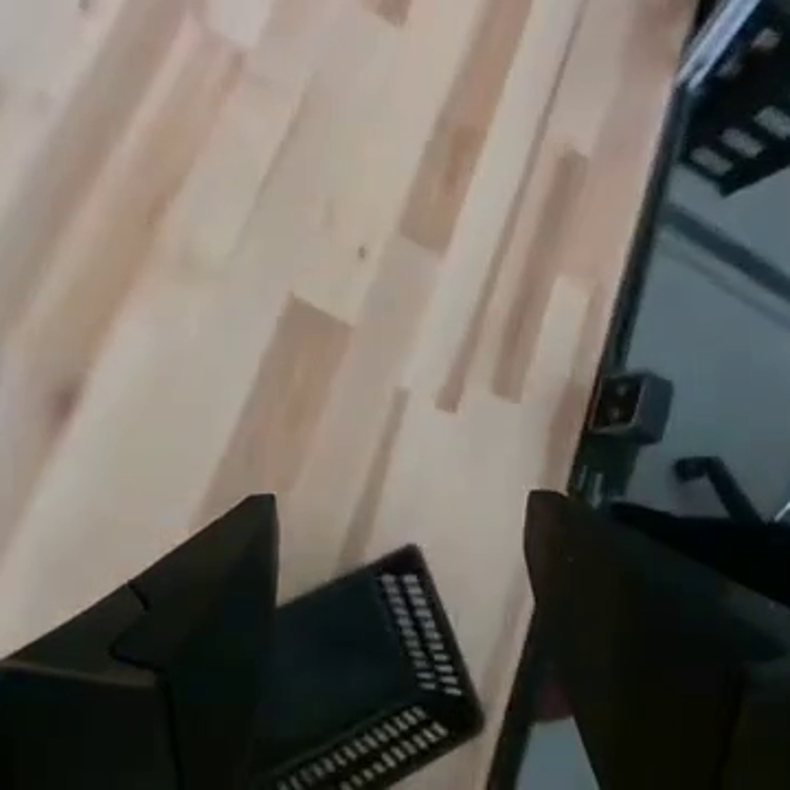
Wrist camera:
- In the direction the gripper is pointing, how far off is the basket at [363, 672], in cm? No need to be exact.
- 25 centimeters.
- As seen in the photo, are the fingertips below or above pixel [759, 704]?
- Above.
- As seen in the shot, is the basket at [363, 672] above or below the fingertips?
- Below.
